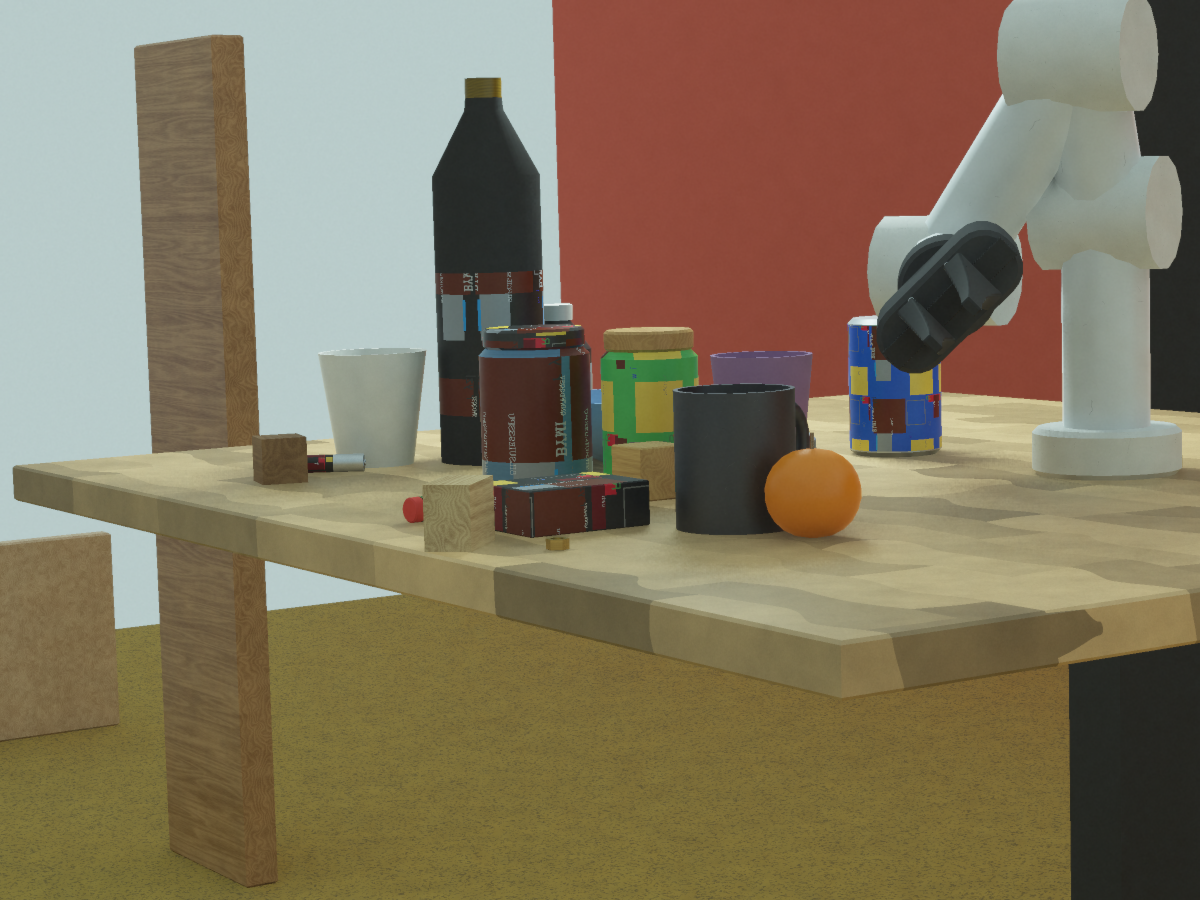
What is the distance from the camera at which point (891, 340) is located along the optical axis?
182.4 centimetres

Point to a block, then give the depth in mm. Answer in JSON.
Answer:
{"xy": [280, 459], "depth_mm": 2046}

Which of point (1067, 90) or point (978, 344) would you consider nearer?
point (1067, 90)

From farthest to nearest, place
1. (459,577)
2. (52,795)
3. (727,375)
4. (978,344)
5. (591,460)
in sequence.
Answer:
(978,344), (52,795), (591,460), (727,375), (459,577)

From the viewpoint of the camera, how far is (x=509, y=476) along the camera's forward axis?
1968 mm

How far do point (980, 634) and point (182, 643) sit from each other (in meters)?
3.037

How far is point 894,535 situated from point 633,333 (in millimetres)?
332

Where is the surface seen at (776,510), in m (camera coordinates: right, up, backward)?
(0.110, -0.038, -1.650)

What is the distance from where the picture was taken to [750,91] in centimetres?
661.3

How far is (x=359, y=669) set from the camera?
234.24 inches

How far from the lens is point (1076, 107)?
1881 millimetres

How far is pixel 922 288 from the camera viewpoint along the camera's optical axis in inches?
71.45

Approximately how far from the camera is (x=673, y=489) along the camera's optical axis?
1882 mm

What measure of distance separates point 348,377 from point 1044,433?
1.840 feet

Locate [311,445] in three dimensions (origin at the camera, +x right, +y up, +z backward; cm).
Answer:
(-25.5, 0.4, -234.7)

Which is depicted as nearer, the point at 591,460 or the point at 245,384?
the point at 591,460

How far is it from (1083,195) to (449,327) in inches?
20.80

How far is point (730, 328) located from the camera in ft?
22.168

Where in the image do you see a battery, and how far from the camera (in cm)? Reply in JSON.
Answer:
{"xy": [336, 463], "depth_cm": 211.6}
